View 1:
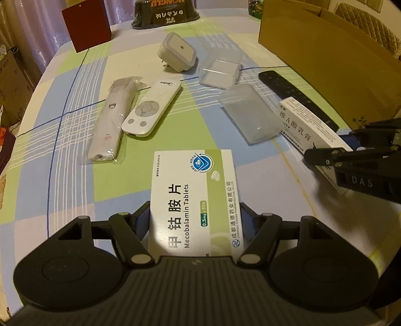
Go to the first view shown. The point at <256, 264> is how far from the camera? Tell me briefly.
5.7 cm or so.
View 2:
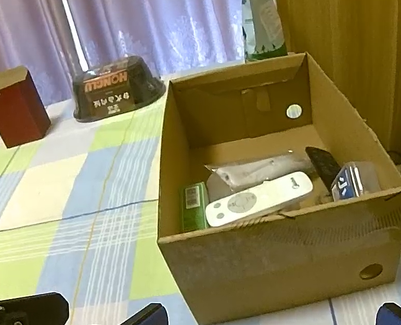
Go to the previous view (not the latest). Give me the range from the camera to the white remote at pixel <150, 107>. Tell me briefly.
It's about 22.6 cm away.
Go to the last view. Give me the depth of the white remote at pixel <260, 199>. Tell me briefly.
It's 40.3 cm away.
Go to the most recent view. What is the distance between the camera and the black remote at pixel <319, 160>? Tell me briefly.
The depth is 49.6 cm.
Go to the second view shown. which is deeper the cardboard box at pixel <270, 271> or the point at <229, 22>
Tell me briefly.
The point at <229, 22>, it's more distant.
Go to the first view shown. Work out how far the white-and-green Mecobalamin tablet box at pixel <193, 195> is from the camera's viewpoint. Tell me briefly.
It's roughly 14.1 cm from the lens.
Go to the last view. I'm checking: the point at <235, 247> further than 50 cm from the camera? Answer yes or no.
No
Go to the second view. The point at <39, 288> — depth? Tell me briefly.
I'd estimate 47.5 cm.
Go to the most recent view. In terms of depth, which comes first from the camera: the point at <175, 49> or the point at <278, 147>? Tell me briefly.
the point at <278, 147>
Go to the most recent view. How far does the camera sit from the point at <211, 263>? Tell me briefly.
The camera is 31.8 cm from the point at <211, 263>.
